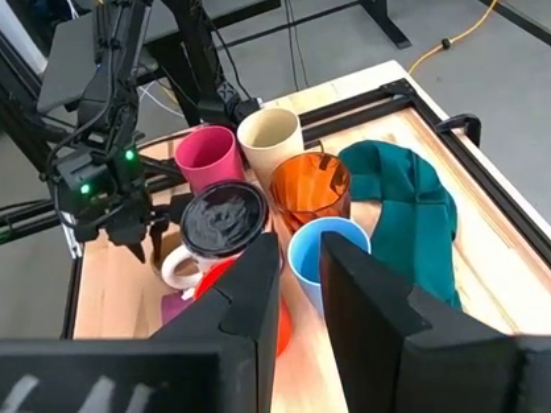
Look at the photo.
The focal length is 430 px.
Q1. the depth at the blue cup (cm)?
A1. roughly 43 centimeters

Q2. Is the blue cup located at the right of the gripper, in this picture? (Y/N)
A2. Y

